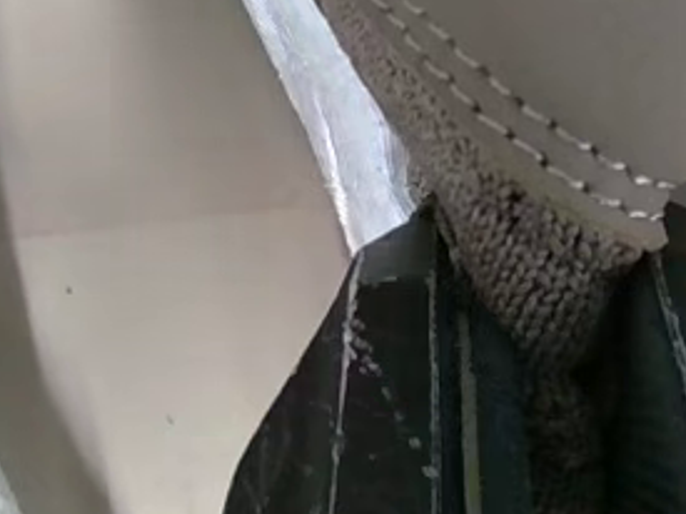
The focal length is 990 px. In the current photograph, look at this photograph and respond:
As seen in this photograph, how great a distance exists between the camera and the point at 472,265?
0.238 feet

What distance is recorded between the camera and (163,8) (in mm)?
138

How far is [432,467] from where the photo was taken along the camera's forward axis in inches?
2.43

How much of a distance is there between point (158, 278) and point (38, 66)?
1.31 inches

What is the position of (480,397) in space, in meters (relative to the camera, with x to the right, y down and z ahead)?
(0.009, 0.009, 0.065)

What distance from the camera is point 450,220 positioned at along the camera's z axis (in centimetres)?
7.3

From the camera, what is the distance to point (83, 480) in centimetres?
14.1

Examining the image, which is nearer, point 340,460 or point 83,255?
point 340,460

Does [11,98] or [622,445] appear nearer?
[622,445]

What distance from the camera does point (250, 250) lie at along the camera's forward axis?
14.1cm

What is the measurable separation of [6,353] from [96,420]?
0.015 metres

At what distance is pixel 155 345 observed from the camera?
0.140 metres

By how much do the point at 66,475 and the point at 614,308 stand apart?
92 millimetres

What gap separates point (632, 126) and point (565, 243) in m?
0.010

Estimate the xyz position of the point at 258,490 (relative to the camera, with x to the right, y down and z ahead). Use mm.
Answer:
(-5, 15, 65)

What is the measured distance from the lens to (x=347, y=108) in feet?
0.389

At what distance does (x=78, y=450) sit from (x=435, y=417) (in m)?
0.089

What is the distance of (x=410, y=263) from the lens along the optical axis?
0.072m

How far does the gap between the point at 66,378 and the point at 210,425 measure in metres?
0.021

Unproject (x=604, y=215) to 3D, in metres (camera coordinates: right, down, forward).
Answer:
(0.018, -0.003, 0.067)
